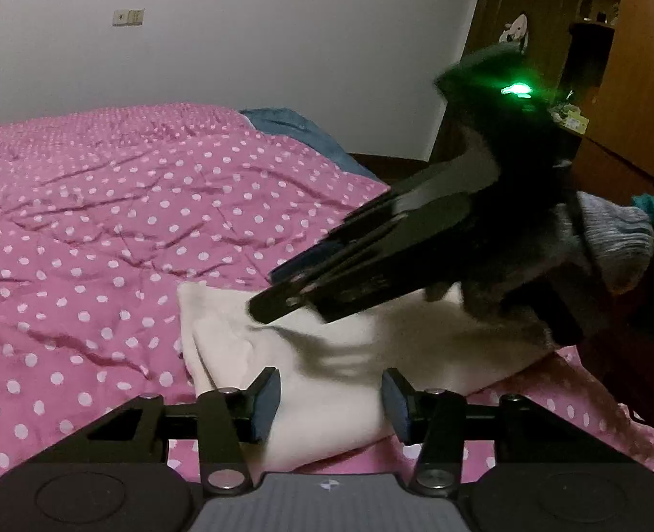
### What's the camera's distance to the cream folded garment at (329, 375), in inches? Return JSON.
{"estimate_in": 7.0}

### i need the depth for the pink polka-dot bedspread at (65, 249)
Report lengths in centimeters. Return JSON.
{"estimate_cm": 27.1}

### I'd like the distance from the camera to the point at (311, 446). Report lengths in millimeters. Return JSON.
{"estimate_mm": 139}

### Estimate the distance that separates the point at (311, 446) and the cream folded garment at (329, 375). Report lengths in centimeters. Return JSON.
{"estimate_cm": 4.5}

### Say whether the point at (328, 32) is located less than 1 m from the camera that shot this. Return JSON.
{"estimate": false}

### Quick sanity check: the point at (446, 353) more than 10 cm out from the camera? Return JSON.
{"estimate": true}

